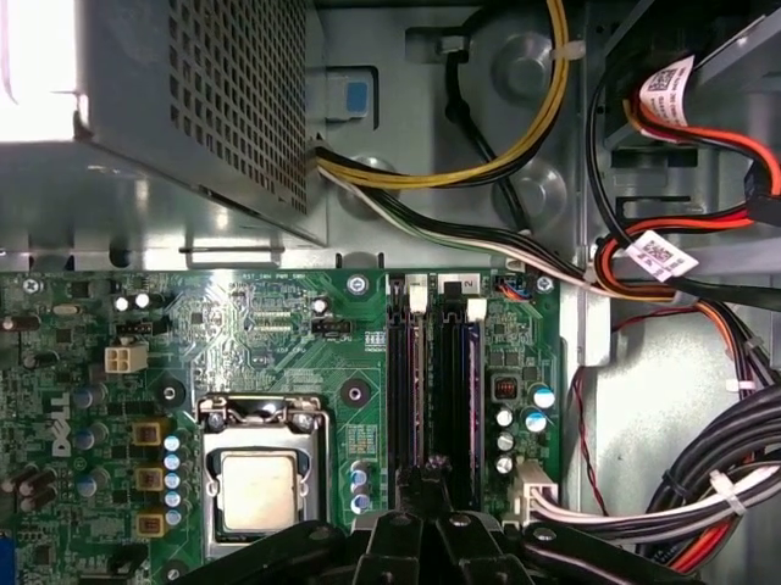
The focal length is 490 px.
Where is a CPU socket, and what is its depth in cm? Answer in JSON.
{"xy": [266, 444], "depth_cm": 18.8}
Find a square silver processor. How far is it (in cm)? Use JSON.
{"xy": [259, 480], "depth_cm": 18.8}
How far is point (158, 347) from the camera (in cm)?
19.4
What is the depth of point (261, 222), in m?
0.120
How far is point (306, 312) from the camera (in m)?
0.191
